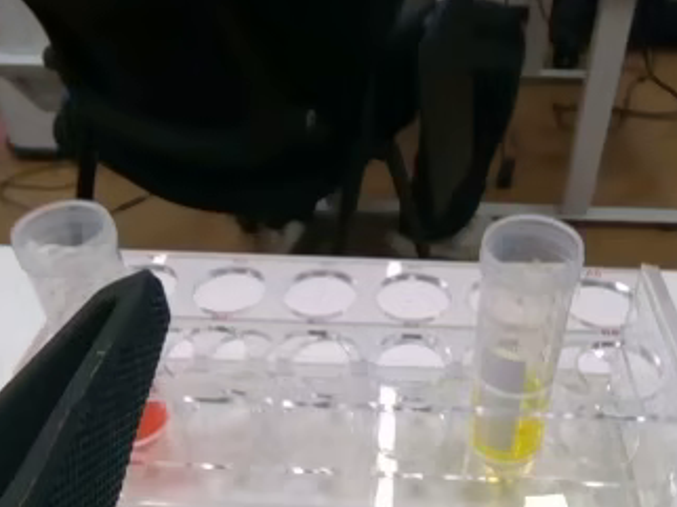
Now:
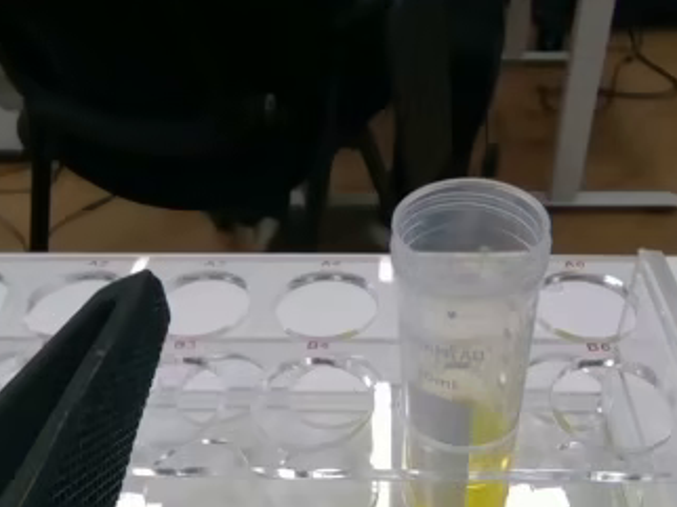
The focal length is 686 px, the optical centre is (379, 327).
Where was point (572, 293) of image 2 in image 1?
[592, 294]
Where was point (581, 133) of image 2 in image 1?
[594, 151]
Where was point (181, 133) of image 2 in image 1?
[227, 143]
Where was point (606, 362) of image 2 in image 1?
[615, 343]
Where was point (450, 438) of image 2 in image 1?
[507, 386]
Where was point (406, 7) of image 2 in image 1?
[437, 34]
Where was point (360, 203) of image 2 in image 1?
[383, 210]
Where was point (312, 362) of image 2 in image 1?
[398, 337]
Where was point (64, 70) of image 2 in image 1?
[119, 81]
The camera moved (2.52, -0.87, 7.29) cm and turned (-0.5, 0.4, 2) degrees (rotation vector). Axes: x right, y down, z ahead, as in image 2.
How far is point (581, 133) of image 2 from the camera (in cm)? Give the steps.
Same point in image 1: (594, 151)
Lens distortion: small
Without the rotation = (594, 151) rotated by (0.5, -0.4, -2) degrees = (583, 138)
Disparity in y = 138 − 133 = 5 px, too small to triangulate
Depth by eye ≈ 150.3 cm
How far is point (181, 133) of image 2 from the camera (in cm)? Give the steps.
Same point in image 1: (227, 143)
Lens distortion: small
Without the rotation = (227, 143) rotated by (0.5, -0.4, -2) degrees = (215, 142)
Disparity in x = 215 − 181 = 34 px
Pixels from centre = 215 − 379 = -164 px
Depth = (focal length × move right − pixels from centre × move ahead) / disparity = (686 × 2.52 − (-164) × 7.29) / 34 = (1728.72 − (-1195.56)) / 34 = 2924.28 / 34 = 86.0 cm
